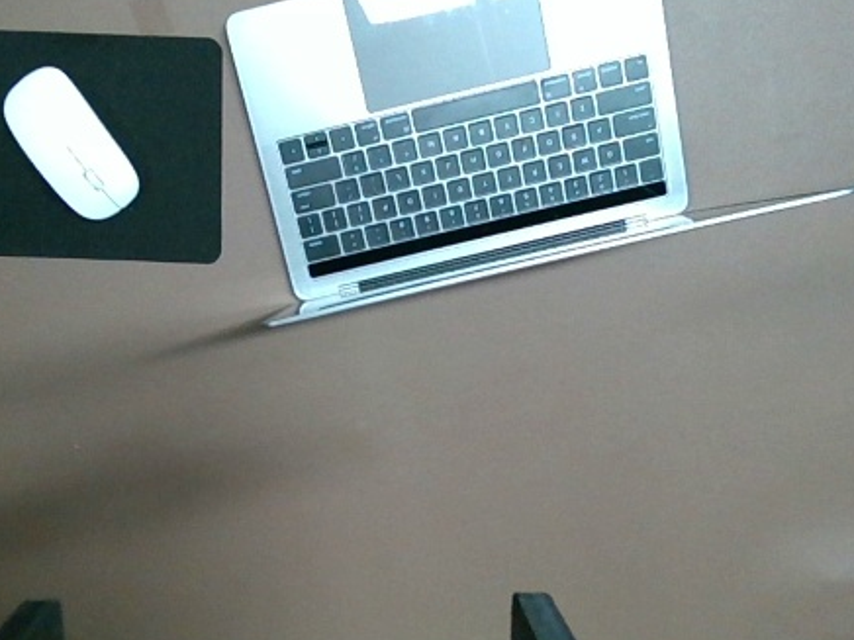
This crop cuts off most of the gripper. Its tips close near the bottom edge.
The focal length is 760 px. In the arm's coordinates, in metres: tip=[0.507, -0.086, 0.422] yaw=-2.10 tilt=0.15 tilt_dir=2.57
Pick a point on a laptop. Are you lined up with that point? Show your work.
Laptop: pixel (465, 118)
Going straight down, the gripper lands at: (328, 277)
Gap right in the picture ≈ 0.101 m
Gap up in the picture ≈ 0.115 m
Picture right, in the arm's axes = (cos(yaw), sin(yaw)) = (cos(-2.10), sin(-2.10)) = (-0.505, -0.863)
Picture up, in the arm's axes = (-sin(yaw), cos(yaw)) = (0.863, -0.505)
Move = gap right · picture right + gap up · picture up = 0.101 · (-0.505, -0.863) + 0.115 · (0.863, -0.505) = (0.048, -0.145) m
Goal = tip + move = (0.507, -0.086) + (0.048, -0.145) = (0.555, -0.231) m
Length of the move = √(0.048² + (-0.145)²) = 0.153 m
Lined up (within 0.02 m)? 0.153 ≥ 0.02, so no
